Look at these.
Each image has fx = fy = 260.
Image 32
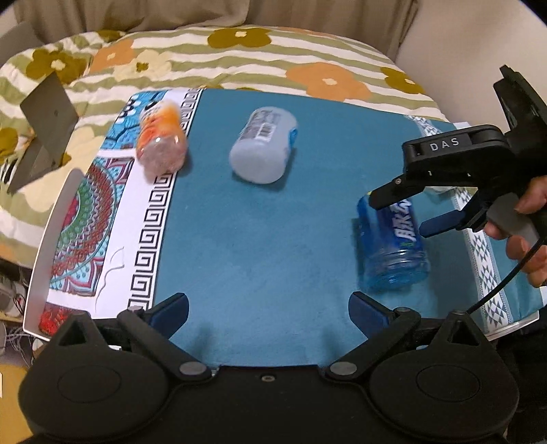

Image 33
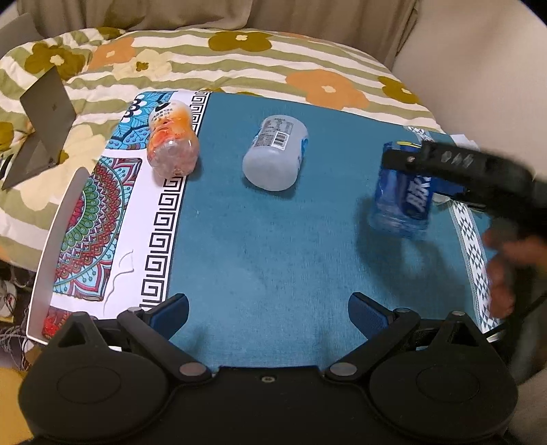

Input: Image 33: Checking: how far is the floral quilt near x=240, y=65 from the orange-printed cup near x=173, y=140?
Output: 72.7 cm.
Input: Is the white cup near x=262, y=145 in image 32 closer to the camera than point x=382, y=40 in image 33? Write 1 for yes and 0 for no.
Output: 1
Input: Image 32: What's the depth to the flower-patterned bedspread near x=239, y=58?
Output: 75.3 cm.
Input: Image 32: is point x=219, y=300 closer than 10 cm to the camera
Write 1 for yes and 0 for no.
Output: 0
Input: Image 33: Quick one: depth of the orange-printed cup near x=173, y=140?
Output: 23.3 cm.
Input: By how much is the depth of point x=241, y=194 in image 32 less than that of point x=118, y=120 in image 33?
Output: 28.4 cm.
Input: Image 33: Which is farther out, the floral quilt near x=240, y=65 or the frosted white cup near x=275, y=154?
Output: The floral quilt.
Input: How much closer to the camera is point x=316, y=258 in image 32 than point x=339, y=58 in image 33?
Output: 65.6 cm.
